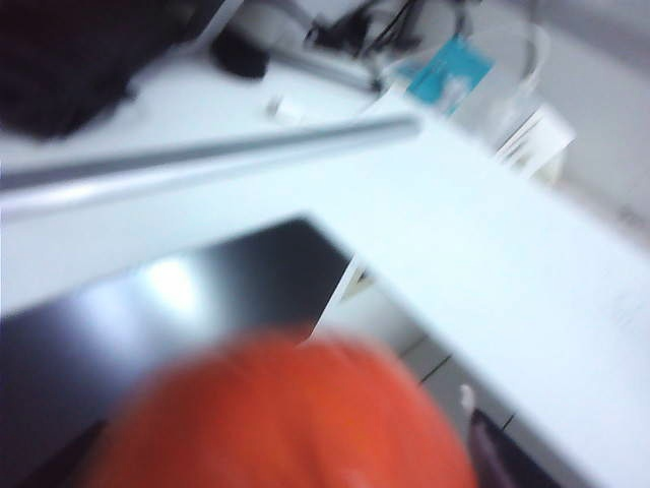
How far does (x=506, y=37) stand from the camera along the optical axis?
569 mm

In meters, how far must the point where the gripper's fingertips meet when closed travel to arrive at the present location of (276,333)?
0.081

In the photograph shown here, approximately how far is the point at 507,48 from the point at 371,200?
41.5 cm

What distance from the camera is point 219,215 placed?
22.0 cm

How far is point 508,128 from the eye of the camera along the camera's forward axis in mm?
426

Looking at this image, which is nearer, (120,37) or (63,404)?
(63,404)

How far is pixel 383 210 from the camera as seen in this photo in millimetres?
269

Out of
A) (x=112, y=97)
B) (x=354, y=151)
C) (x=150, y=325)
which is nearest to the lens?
(x=150, y=325)

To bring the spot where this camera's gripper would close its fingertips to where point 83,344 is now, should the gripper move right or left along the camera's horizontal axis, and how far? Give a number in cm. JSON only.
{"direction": "left", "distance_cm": 7.1}

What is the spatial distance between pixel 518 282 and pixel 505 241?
3.8 centimetres

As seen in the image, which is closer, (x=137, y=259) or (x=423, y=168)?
(x=137, y=259)

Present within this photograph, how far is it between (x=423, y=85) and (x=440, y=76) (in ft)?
0.064

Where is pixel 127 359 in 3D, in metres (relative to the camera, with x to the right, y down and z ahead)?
(-0.066, 0.037, 0.149)

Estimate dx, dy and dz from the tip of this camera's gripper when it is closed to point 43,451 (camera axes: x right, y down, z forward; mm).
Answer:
(-67, 17, 27)

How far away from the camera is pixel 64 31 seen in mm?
227

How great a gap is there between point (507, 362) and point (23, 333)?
18.8 cm

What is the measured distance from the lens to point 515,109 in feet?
1.398

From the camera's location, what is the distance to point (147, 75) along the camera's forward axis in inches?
11.72

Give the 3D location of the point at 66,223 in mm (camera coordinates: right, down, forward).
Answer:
(-108, -9, 187)

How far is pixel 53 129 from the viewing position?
0.715ft

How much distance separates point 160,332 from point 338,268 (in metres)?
0.083

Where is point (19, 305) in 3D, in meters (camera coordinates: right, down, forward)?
(-0.104, 0.020, 0.153)

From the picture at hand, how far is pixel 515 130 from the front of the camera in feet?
1.387

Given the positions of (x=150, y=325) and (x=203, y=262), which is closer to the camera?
(x=150, y=325)

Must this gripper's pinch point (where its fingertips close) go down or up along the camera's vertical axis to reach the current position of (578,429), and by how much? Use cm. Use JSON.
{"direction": "down", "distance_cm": 3.9}

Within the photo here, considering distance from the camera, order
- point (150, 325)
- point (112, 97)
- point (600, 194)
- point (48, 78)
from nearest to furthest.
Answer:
1. point (150, 325)
2. point (48, 78)
3. point (112, 97)
4. point (600, 194)

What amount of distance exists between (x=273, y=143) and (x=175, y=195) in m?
0.076
